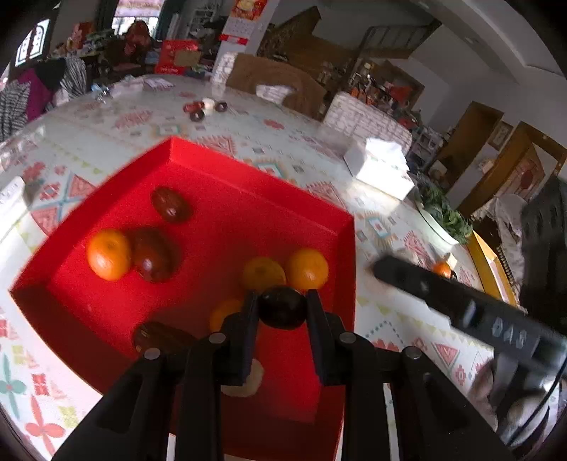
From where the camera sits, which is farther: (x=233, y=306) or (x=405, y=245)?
(x=405, y=245)

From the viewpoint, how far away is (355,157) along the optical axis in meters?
0.399

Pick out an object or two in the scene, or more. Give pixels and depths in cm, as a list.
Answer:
- dark round fruit [282,307]: 10.8 cm
- shallow red plastic tray [349,248]: 21.0 cm

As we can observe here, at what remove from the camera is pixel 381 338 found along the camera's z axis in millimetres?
185

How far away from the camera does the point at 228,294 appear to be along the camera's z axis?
159mm

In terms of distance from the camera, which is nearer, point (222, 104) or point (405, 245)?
point (405, 245)

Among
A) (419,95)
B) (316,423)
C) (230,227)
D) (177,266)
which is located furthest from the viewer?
(419,95)

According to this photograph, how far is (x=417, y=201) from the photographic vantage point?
45.0cm

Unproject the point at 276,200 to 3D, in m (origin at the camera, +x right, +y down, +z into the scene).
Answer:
(-0.007, -0.043, 0.243)

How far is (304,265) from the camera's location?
0.168 m

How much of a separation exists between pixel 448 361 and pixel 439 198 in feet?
1.280

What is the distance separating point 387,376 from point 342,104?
36.90 inches

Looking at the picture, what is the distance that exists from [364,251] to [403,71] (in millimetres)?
4922

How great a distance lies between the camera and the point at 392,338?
0.189 metres

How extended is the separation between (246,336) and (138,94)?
1.942ft

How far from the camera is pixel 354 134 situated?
0.813 m

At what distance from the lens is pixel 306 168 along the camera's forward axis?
1.149ft

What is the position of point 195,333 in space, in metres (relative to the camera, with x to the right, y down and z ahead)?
(-0.060, 0.065, 0.130)
